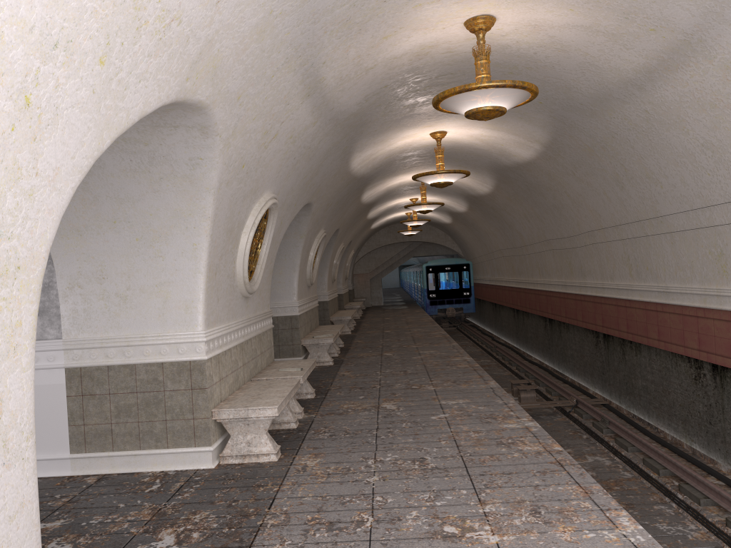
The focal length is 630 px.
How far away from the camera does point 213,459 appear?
5709mm

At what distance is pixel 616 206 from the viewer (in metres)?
9.81

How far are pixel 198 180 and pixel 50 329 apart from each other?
2011 millimetres

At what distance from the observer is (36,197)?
2805 mm

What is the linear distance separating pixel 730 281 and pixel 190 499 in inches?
244

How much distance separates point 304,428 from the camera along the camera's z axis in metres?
6.94

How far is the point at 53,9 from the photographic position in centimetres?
244

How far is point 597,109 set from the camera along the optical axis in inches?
307

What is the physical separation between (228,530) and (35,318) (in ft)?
6.76

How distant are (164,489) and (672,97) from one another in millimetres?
6092

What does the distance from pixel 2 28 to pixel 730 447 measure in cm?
840

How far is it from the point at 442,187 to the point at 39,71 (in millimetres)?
8793

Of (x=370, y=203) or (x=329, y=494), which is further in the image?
(x=370, y=203)

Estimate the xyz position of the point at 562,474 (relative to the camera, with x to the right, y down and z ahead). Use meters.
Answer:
(1.53, 1.56, 4.90)

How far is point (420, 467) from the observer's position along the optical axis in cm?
530

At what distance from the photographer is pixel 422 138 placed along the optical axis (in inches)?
444

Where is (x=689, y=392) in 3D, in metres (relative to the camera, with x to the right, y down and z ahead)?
(4.41, 1.62, 8.61)

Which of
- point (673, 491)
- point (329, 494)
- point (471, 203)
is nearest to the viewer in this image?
point (329, 494)

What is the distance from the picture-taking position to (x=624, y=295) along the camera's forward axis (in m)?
10.5

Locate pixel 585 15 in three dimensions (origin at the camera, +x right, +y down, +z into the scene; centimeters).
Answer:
(200, -236, 577)

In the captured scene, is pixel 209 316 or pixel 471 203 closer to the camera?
pixel 209 316

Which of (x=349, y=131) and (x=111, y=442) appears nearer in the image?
(x=111, y=442)

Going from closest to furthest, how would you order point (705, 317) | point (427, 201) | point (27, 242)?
point (27, 242)
point (705, 317)
point (427, 201)
